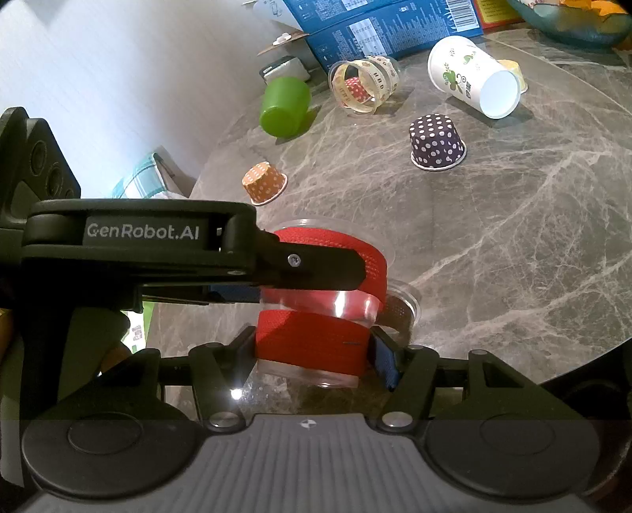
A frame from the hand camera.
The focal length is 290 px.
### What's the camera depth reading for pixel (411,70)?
345 mm.

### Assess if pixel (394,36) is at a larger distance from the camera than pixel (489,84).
Yep.

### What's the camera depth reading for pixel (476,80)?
181 mm.

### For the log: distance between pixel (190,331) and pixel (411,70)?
439 mm.

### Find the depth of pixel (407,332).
152 mm.

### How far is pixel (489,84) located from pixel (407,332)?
208 mm.

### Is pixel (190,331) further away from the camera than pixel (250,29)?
Nope.

